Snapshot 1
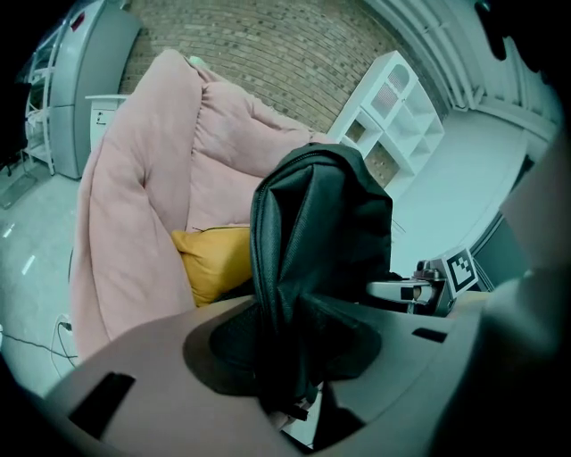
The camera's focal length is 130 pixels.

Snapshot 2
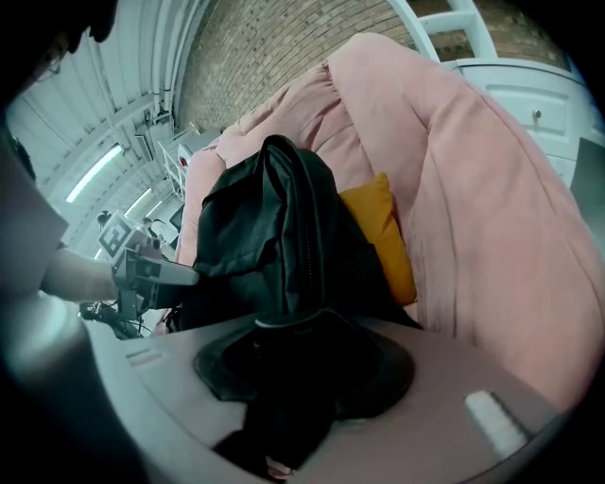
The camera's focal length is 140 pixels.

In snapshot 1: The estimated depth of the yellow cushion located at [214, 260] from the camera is 19.6 cm.
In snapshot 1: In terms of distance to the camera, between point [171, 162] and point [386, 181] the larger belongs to point [386, 181].
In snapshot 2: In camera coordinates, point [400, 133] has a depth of 13.8 cm.
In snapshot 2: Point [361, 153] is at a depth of 23.1 cm.
